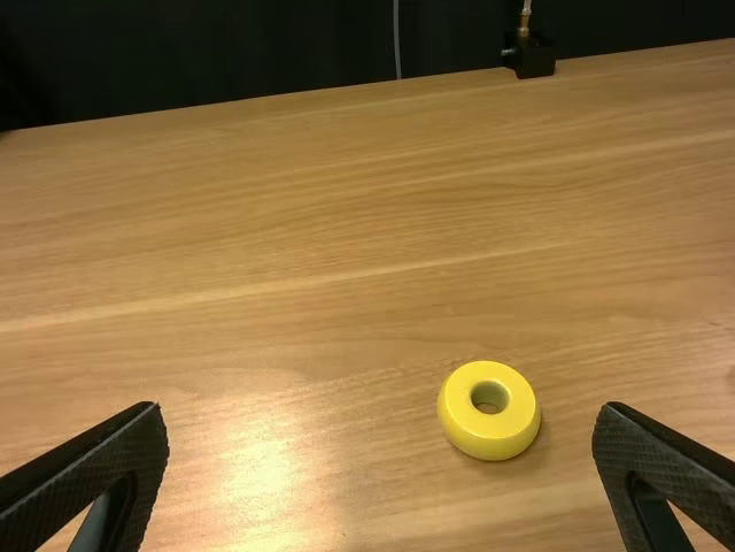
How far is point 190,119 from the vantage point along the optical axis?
53.5 centimetres

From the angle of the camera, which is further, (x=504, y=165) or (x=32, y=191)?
(x=32, y=191)

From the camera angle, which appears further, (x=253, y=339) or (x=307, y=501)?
(x=253, y=339)

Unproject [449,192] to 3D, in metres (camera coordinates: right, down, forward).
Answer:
(0.065, -0.068, 0.377)

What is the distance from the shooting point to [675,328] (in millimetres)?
257

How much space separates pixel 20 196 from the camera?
430 millimetres

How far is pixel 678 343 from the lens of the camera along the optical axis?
24.9 cm

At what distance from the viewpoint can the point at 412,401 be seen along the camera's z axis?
0.774 ft

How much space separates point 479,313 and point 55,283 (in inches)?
12.04

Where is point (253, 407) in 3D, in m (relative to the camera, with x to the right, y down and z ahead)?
(-0.063, 0.072, 0.240)

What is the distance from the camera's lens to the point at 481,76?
56.0 centimetres

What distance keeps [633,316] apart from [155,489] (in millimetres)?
270

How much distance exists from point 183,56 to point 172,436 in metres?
0.49

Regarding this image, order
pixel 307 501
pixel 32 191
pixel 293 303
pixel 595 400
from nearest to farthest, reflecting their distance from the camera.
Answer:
pixel 307 501, pixel 595 400, pixel 293 303, pixel 32 191

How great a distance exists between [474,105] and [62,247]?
42.7cm

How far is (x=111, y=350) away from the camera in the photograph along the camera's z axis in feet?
0.91

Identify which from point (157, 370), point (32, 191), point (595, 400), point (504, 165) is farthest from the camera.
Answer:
point (32, 191)

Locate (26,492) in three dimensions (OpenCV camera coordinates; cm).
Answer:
(-4.4, 2.8, 5.8)

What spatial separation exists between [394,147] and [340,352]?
0.25 metres

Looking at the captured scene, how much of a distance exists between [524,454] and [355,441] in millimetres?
81

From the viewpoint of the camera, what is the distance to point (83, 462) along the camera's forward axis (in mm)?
64

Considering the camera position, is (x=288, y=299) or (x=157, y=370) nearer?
(x=157, y=370)

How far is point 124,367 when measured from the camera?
26.7cm
